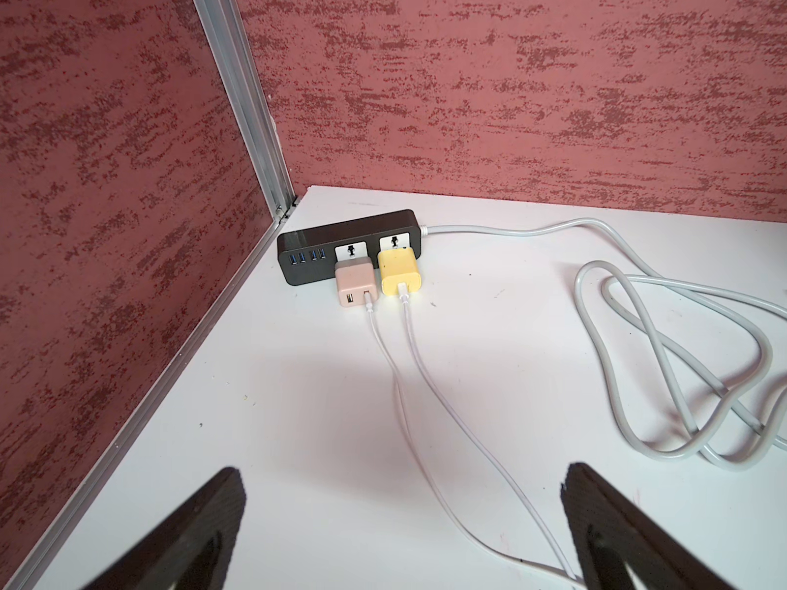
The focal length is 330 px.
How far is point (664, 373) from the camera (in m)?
0.262
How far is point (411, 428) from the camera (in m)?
0.266
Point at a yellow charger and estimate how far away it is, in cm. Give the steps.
Location: (399, 273)
Edges: (380, 274), (417, 267)
Apparent size = sqrt((417 - 380)^2 + (274 - 267)^2) = 38 px
Physical size: about 4.0 cm
Distance from the camera = focal length * physical size / apparent size = 330 * 4.0 / 38 = 34.7 cm
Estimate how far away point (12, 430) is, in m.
0.245
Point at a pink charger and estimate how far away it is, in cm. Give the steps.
Location: (355, 283)
Edges: (352, 259), (359, 304)
Apparent size = sqrt((359 - 352)^2 + (304 - 259)^2) = 46 px
Physical size: about 4.8 cm
Distance from the camera = focal length * physical size / apparent size = 330 * 4.8 / 46 = 34.4 cm
